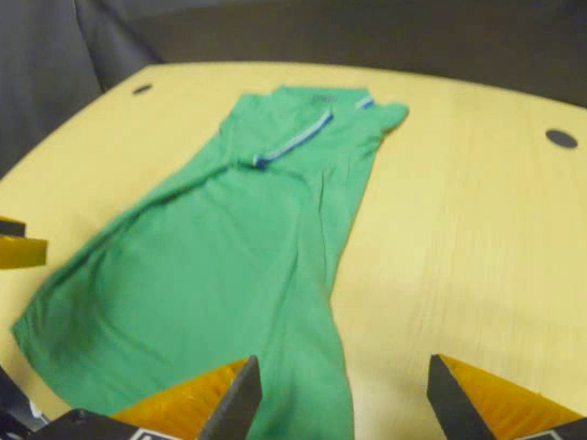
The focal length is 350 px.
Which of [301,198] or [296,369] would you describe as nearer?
[296,369]

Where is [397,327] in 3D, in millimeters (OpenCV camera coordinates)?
(80, 98, 252)

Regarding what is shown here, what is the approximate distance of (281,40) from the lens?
613mm

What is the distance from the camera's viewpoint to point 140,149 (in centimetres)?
50.2

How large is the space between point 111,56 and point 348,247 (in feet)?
3.281

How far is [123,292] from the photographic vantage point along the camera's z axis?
301 mm

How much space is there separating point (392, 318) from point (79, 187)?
48.0 centimetres

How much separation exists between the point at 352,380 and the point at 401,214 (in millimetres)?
193

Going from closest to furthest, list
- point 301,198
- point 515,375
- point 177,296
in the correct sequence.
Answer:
point 515,375
point 177,296
point 301,198

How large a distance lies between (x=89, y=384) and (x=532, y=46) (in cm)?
76.8

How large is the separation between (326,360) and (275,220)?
16.7 cm

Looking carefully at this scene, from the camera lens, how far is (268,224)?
1.125 feet

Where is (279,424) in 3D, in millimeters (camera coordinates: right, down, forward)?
(-16, 163, 204)

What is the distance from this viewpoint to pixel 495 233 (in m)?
0.299

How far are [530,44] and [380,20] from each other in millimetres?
263

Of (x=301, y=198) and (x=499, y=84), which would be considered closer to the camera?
(x=301, y=198)

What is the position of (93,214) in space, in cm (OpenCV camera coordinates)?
(-27.0, -0.7, 40.6)

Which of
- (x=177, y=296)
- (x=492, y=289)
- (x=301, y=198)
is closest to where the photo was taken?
(x=492, y=289)

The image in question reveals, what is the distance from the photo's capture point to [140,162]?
0.474 meters

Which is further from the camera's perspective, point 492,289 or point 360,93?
point 360,93

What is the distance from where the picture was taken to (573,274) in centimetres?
24.5

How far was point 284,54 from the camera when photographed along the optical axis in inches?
25.34

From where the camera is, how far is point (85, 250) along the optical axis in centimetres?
33.7
